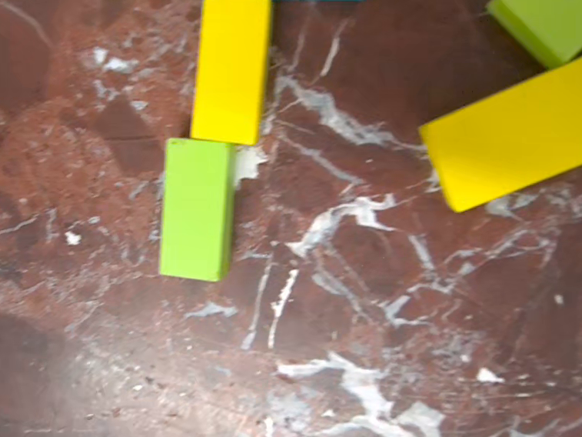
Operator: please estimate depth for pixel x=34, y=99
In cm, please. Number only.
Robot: 20.8
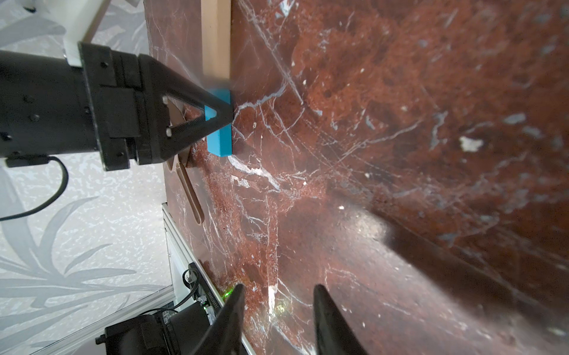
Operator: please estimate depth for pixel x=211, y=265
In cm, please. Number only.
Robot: 32.8
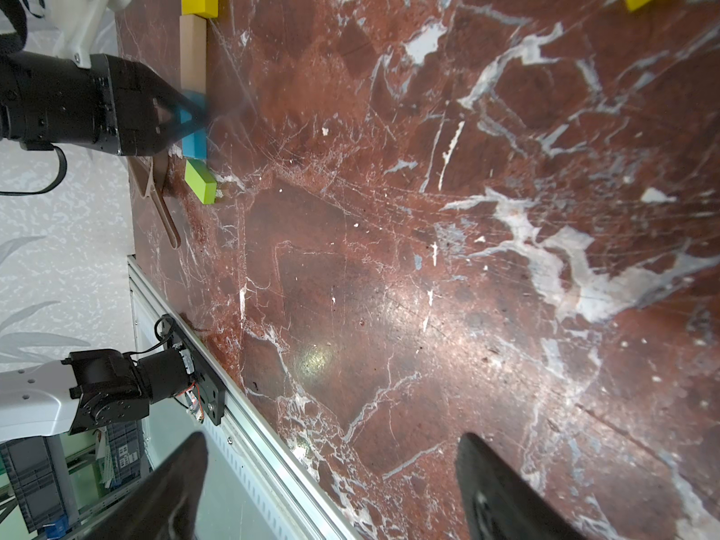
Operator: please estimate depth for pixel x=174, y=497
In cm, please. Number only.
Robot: 7.0
